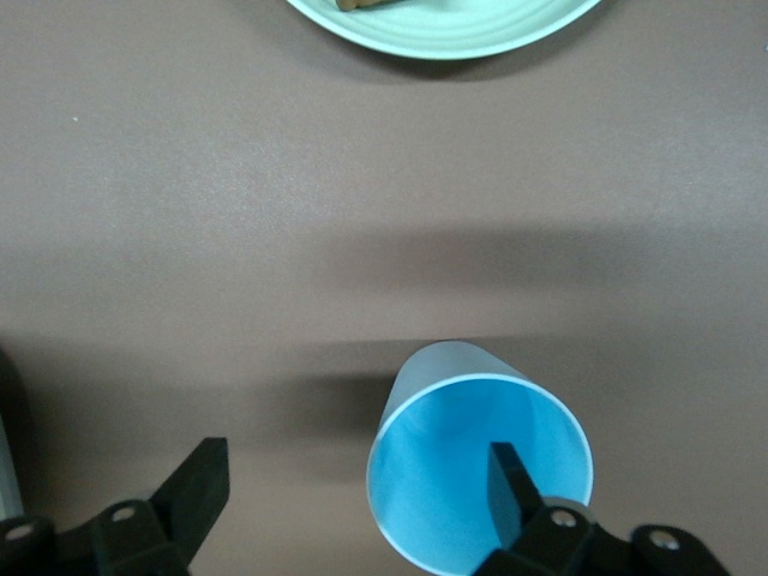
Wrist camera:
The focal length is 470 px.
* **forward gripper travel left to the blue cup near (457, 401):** 7.4 centimeters.
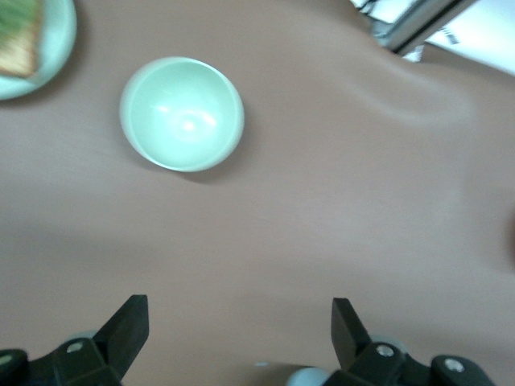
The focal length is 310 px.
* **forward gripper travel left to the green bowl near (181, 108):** 26.2 centimeters.
